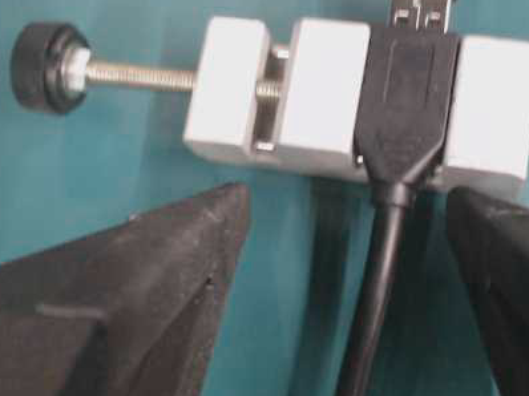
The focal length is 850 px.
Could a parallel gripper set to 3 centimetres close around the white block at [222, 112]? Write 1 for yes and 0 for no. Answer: 1
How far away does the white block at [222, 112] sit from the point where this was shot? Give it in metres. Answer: 0.157 metres.
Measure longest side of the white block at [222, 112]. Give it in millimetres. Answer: 28 millimetres.
